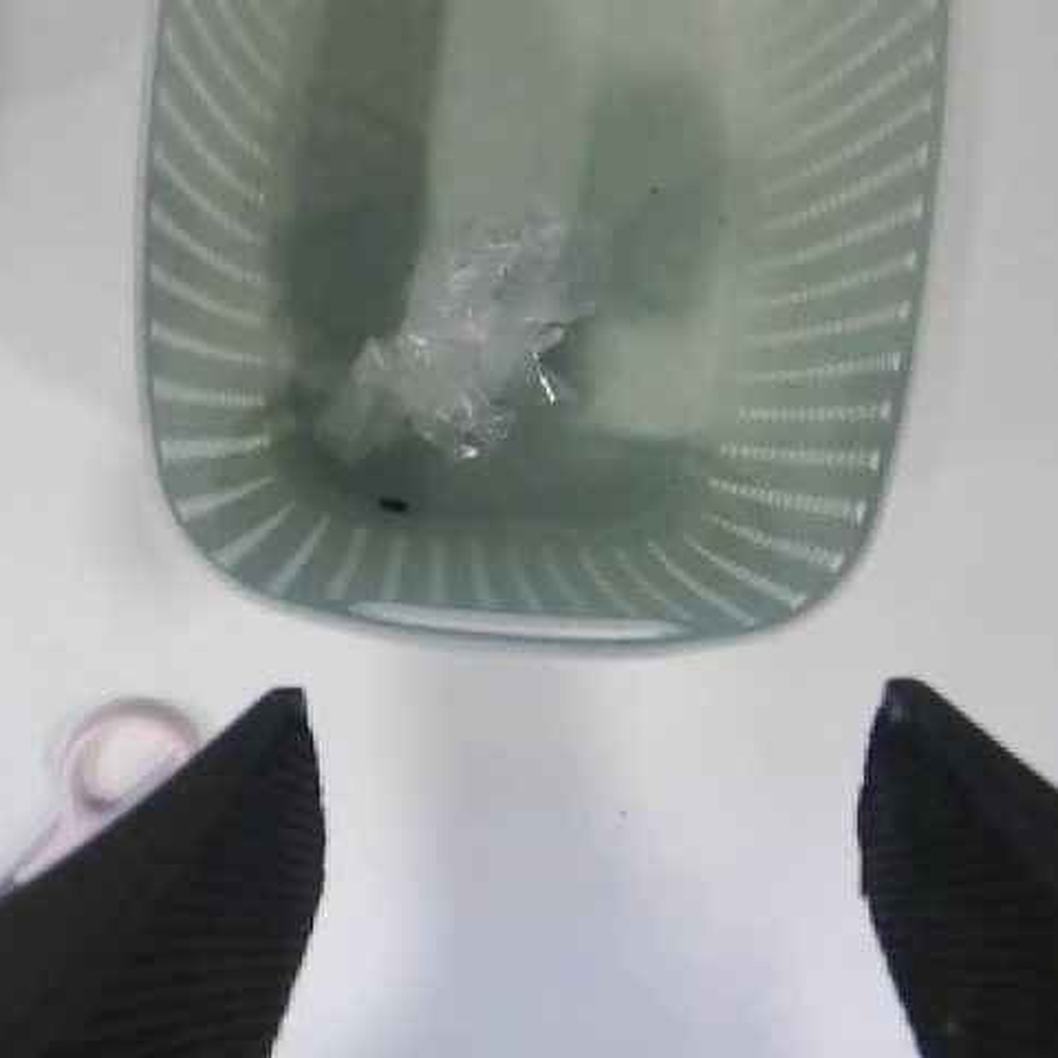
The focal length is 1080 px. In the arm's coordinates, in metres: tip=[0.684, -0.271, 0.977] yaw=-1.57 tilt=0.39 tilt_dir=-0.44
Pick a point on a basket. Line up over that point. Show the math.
Basket: pixel (532, 620)
Going straight down, the gripper lands at: (469, 543)
Offset right in the image ≈ 0.009 m
Offset up in the image ≈ -0.011 m
Image right, in the arm's axes = (cos(yaw), sin(yaw)) = (cos(-1.57), sin(-1.57)) = (0.001, -1.000)
Image up, in the arm's axes = (-sin(yaw), cos(yaw)) = (1.000, 0.001)
Move = offset right × image right + offset up × image up = 0.009 × (0.001, -1.000) + (-0.011) × (1.000, 0.001) = (-0.011, -0.009) m
Target = tip + move = (0.684, -0.271) + (-0.011, -0.009) = (0.673, -0.280) m
Distance to move = √((-0.011)² + (-0.009)²) = 0.014 m
Lined up before the move (within 0.02 m)? 0.014 < 0.02, so yes
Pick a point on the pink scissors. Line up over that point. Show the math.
Pink scissors: pixel (100, 772)
Going straight down, the gripper lands at: (469, 543)
Offset right in the image ≈ -0.093 m
Offset up in the image ≈ -0.059 m
Image right, in the arm's axes = (cos(yaw), sin(yaw)) = (cos(-1.57), sin(-1.57)) = (0.001, -1.000)
Image up, in the arm's axes = (-sin(yaw), cos(yaw)) = (1.000, 0.001)
Move = offset right × image right + offset up × image up = -0.093 × (0.001, -1.000) + (-0.059) × (1.000, 0.001) = (-0.059, 0.093) m
Target = tip + move = (0.684, -0.271) + (-0.059, 0.093) = (0.625, -0.178) m
Distance to move = √((-0.059)² + 0.093²) = 0.110 m
Lined up before the move (within 0.02 m)? 0.110 ≥ 0.02, so no
